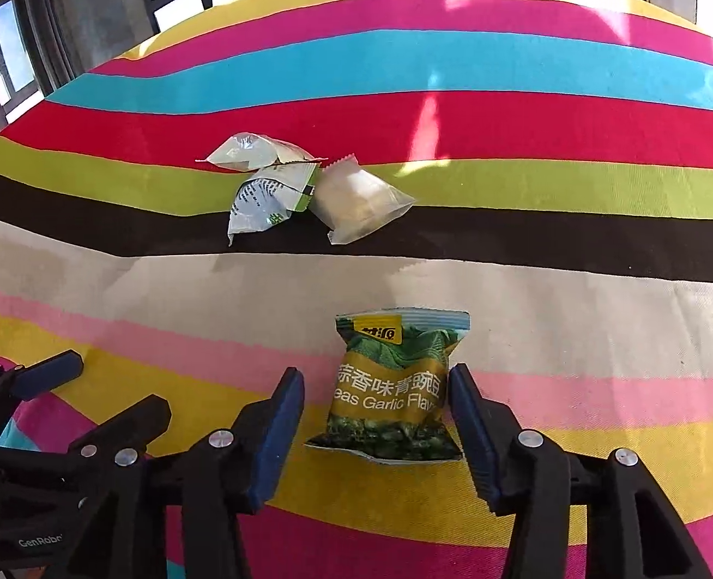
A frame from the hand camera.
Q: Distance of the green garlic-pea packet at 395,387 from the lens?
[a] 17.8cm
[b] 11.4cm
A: [b] 11.4cm
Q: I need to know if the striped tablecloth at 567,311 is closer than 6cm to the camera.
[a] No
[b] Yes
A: [a] No
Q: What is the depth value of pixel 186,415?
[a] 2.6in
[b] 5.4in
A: [b] 5.4in
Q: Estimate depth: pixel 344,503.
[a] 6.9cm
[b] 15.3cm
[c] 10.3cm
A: [c] 10.3cm
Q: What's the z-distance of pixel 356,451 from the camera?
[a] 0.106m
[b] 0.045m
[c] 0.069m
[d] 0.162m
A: [a] 0.106m
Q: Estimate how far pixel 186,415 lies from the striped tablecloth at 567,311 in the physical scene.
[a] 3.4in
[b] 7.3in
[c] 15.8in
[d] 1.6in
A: [b] 7.3in
